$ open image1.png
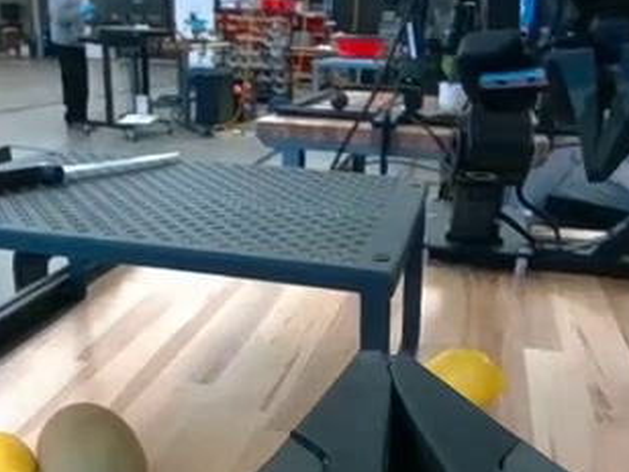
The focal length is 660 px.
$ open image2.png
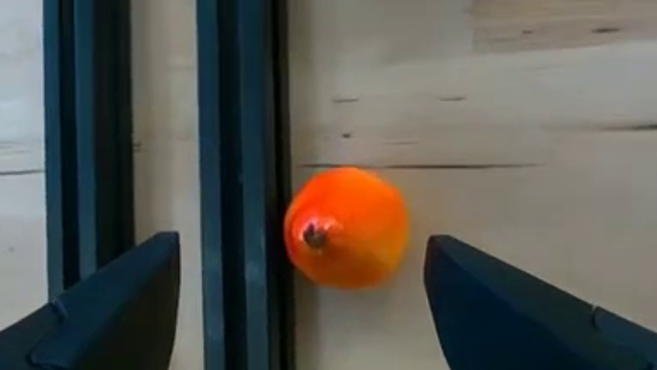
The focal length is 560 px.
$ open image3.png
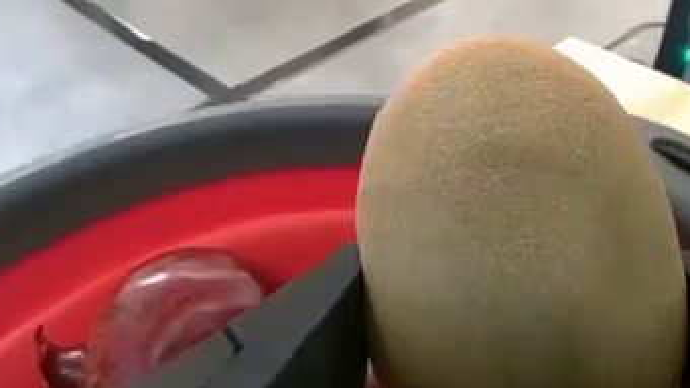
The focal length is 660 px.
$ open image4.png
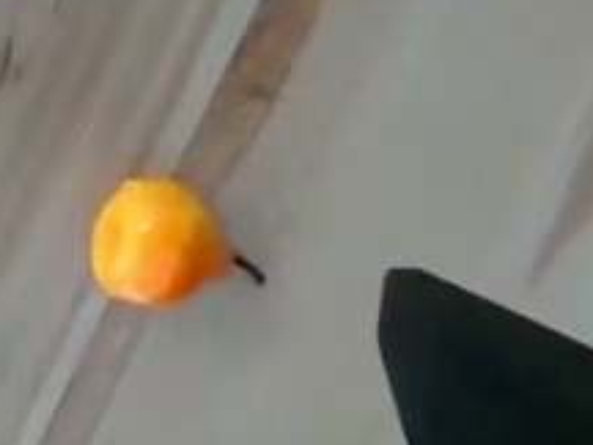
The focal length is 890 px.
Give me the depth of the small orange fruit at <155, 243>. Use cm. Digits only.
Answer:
20.6
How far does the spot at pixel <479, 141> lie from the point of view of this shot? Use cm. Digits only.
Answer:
25.7
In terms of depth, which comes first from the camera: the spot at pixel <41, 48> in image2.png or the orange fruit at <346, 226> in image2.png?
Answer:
orange fruit at <346, 226> in image2.png
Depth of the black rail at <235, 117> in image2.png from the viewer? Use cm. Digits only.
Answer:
15.2
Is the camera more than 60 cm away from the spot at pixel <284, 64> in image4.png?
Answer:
no
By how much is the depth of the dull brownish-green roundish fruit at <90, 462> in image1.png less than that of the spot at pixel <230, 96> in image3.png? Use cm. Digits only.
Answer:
177.2
